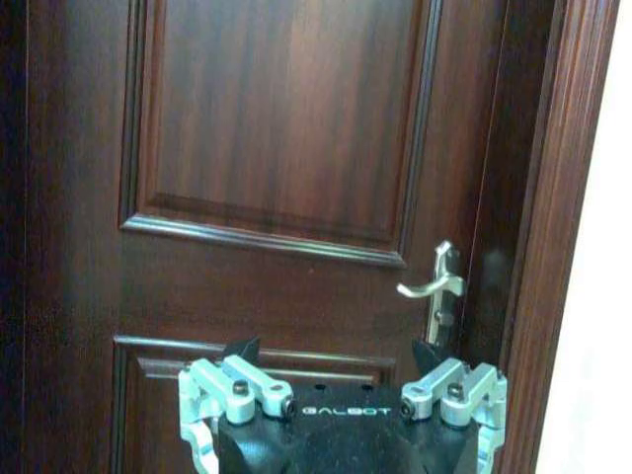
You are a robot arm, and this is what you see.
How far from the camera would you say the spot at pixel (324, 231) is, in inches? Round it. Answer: 20
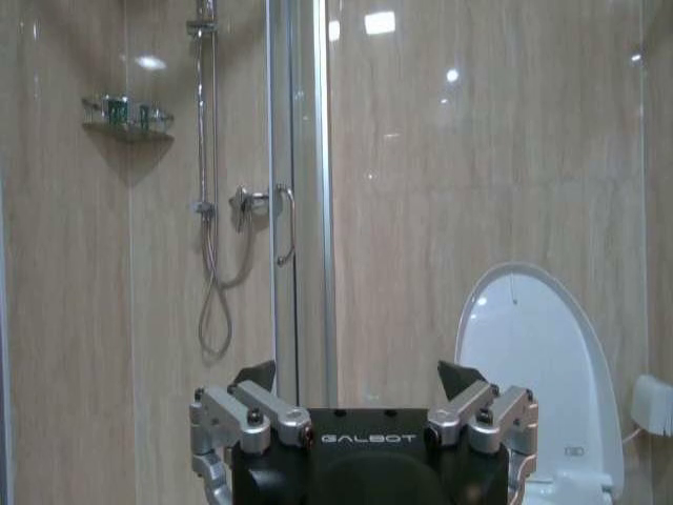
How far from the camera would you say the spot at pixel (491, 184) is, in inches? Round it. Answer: 48
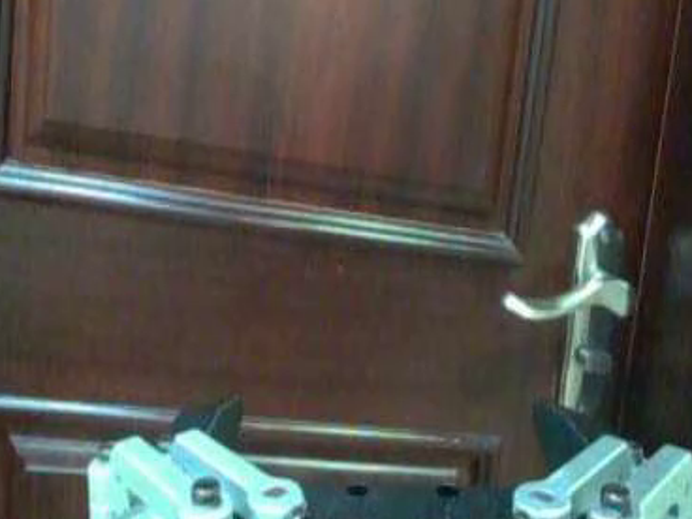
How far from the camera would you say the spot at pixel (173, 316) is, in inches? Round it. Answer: 20
